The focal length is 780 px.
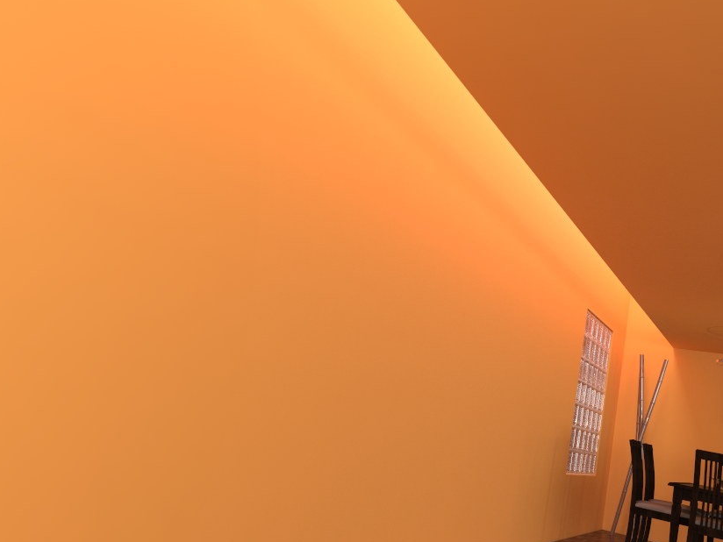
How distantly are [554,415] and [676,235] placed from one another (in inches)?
82.0

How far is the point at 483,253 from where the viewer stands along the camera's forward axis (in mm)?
3927

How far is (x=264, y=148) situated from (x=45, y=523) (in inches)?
45.2

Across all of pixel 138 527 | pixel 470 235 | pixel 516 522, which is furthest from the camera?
pixel 516 522

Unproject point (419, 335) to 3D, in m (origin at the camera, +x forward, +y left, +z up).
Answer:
(3.32, -0.25, -0.27)

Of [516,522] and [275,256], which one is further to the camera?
[516,522]

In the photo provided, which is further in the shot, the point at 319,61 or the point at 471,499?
the point at 471,499

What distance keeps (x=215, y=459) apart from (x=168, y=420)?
0.80 ft

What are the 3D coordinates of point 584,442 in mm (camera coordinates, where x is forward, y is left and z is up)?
(6308, -1779, -1367)

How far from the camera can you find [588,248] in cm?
586

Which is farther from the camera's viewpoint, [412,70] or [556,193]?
[556,193]

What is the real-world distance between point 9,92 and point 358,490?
6.49 ft

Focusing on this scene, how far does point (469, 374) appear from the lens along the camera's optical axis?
388 cm

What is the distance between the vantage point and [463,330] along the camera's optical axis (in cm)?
376

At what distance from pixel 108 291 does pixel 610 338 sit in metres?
5.84

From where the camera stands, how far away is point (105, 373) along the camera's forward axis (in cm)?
179

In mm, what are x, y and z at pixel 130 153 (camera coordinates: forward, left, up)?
(1798, 541, 276)

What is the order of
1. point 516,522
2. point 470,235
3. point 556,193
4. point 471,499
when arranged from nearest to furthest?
point 556,193, point 470,235, point 471,499, point 516,522

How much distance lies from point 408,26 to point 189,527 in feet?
6.49

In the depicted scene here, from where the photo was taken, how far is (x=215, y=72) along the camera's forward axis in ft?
6.69

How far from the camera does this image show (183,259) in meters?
1.99

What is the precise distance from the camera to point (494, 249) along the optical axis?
13.3ft

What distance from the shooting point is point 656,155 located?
2.73 metres
